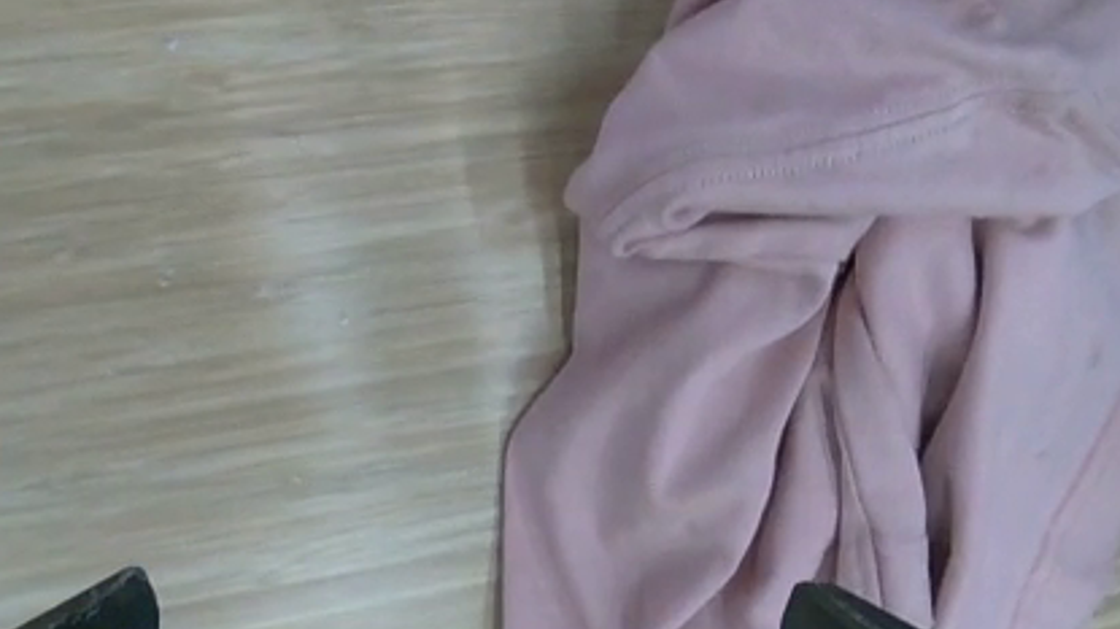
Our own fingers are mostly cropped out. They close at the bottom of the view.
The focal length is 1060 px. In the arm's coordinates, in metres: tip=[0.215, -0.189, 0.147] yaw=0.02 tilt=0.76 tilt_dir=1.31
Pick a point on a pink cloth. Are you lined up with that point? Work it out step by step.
Pink cloth: at (945, 187)
Spot straight below the gripper: (348, 468)
Error right in the image ≈ 0.126 m
Error up in the image ≈ 0.068 m
Image right, in the arm's axes = (cos(yaw), sin(yaw)) = (cos(0.02), sin(0.02)) = (1.000, 0.020)
Image up, in the arm's axes = (-sin(yaw), cos(yaw)) = (-0.020, 1.000)
Move = error right · image right + error up · image up = 0.126 · (1.000, 0.020) + 0.068 · (-0.020, 1.000) = (0.125, 0.071) m
New position = tip + move = (0.215, -0.189) + (0.125, 0.071) = (0.340, -0.118) m
Distance to move = √(0.125² + 0.071²) = 0.144 m
Lined up (within 0.02 m)? 0.144 ≥ 0.02, so no
